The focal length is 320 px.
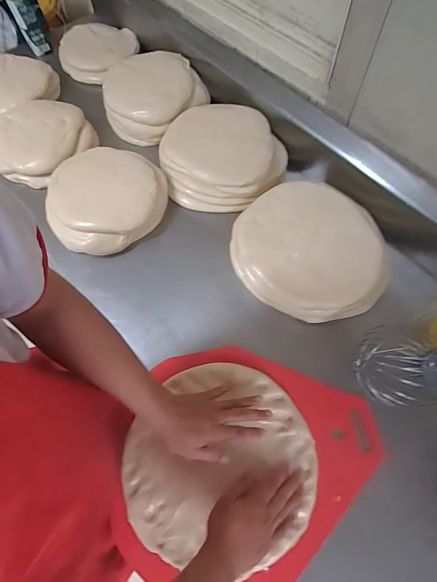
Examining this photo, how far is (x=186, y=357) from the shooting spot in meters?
0.665

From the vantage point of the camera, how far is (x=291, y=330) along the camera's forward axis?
675 mm

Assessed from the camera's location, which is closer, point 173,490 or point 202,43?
point 173,490

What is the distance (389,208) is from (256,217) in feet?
0.953

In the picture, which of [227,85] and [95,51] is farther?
[95,51]

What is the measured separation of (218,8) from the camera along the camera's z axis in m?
0.778

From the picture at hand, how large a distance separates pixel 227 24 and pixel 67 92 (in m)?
0.601

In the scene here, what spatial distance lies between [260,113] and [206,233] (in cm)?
31.9

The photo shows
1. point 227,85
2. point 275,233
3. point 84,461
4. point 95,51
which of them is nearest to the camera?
point 84,461

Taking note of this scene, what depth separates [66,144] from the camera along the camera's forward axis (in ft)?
2.800

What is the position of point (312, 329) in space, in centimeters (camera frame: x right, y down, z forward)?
(19.4, 7.9, 67.1)

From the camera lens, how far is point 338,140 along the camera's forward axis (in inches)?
27.76

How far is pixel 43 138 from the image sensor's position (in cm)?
85.8

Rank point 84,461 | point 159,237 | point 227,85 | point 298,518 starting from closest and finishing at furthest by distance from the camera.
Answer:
point 84,461 → point 298,518 → point 159,237 → point 227,85

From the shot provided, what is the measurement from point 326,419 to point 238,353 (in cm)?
20.2

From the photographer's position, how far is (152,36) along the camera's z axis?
999 millimetres

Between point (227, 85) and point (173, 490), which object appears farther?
point (227, 85)

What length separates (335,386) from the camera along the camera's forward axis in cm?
61.6

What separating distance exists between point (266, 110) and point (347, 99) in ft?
0.638

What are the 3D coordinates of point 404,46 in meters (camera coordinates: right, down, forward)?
(0.290, -0.381, 0.505)

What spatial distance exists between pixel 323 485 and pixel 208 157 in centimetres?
68.3

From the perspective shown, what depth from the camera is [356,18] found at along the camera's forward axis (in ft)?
1.897

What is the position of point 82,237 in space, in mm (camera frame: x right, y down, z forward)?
(-307, -120, 733)
